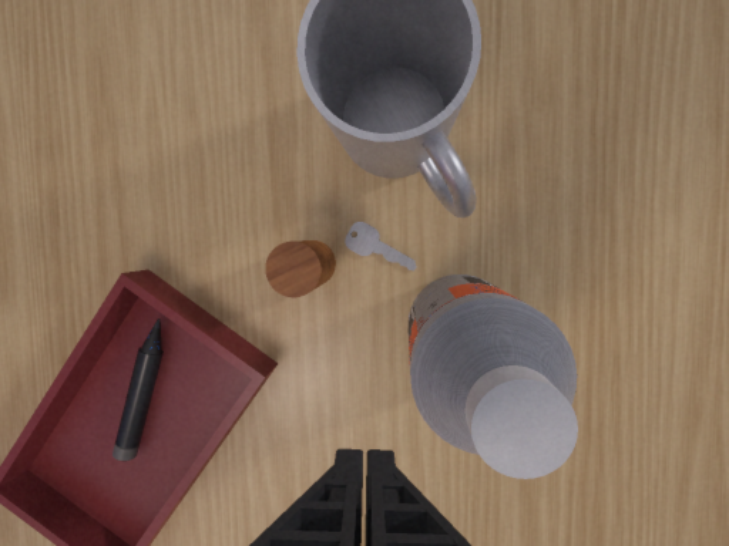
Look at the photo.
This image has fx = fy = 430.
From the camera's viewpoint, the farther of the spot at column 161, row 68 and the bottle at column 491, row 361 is the spot at column 161, row 68.
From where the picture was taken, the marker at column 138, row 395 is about 11 in away.
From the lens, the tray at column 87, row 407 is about 12 in away.
